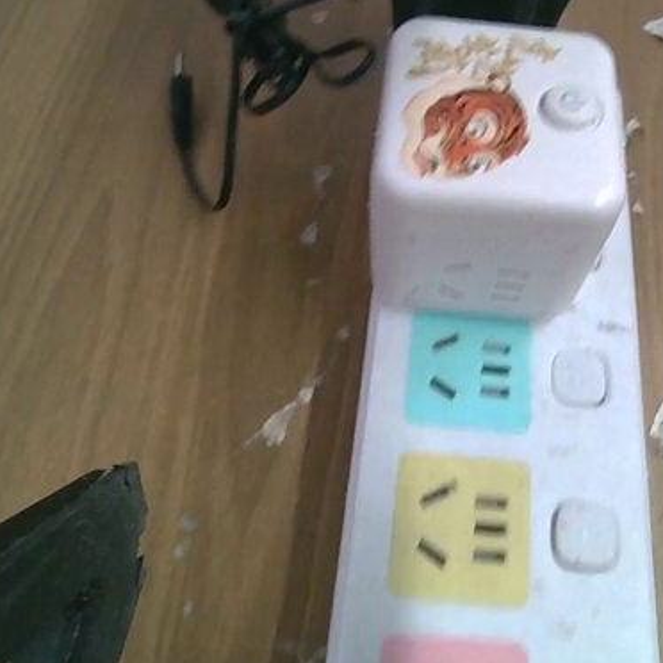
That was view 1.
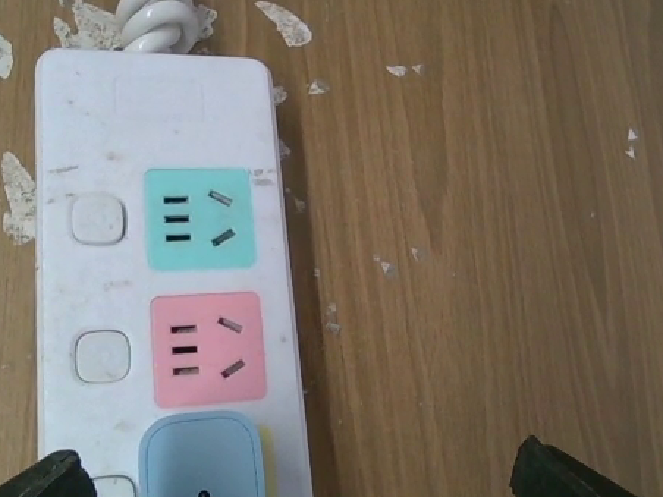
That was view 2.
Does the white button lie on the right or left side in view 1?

right

